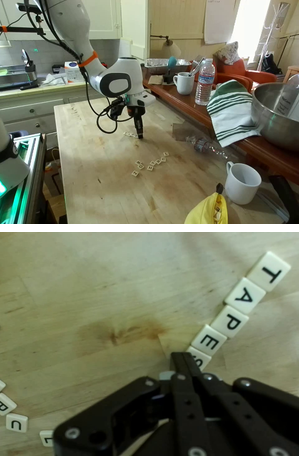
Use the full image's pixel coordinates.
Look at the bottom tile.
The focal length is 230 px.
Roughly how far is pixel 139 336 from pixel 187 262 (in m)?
0.06

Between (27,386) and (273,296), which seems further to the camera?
(27,386)

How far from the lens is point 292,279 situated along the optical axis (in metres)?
0.15

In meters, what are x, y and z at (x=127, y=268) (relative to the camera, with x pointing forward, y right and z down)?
(0.147, -0.014, -0.049)

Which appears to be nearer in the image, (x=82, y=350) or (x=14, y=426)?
(x=82, y=350)

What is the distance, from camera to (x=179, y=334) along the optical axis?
0.17 metres

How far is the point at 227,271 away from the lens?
0.483 ft

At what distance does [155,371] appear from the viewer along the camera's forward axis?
18.3cm

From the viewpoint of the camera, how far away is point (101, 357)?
0.18 metres

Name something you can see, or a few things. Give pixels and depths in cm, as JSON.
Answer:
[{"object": "tile", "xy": [245, 295], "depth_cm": 15.2}]

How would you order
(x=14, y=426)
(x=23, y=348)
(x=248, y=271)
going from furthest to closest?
(x=14, y=426)
(x=23, y=348)
(x=248, y=271)

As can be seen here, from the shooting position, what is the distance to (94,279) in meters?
0.15

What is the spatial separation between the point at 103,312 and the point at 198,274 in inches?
2.71

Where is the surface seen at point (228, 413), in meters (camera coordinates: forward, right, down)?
(0.093, 0.031, 0.028)

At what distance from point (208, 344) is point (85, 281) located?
0.10 m

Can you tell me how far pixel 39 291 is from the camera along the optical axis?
0.506 feet

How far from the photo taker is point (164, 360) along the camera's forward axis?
17.8cm

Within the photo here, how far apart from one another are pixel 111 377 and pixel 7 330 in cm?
8.6
